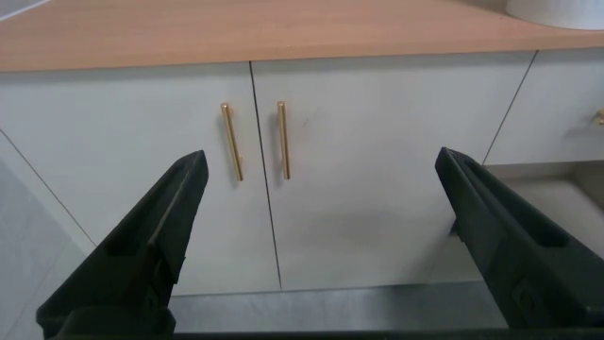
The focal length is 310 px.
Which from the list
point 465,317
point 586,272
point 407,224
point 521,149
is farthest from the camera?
point 465,317

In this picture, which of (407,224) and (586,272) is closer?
(586,272)

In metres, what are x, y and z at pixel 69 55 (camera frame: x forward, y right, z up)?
(0.375, -0.282, 0.144)

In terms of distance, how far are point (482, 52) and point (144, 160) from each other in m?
0.526

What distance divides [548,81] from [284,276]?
666mm

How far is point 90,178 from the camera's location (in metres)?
0.515

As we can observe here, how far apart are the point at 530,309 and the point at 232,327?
0.952 meters

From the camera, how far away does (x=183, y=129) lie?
0.466 m

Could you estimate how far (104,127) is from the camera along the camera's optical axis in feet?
1.484

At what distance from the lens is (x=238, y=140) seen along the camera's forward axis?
488 millimetres

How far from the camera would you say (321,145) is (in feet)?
1.671

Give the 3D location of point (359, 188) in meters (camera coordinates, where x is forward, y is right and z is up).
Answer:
(0.588, 0.111, -0.028)

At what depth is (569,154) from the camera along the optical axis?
574mm

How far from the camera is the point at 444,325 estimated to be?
879 millimetres

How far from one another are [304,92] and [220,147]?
0.162m

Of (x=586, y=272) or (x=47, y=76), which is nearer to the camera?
(x=586, y=272)

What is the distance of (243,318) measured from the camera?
915mm

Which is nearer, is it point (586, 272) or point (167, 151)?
point (586, 272)

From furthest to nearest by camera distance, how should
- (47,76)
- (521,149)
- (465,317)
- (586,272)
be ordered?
(465,317) → (521,149) → (47,76) → (586,272)

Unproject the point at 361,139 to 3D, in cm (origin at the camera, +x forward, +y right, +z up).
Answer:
(50.7, 10.0, 5.6)

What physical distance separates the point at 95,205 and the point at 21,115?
19.2 centimetres

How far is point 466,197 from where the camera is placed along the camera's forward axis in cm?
10.5

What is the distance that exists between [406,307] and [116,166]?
859 mm
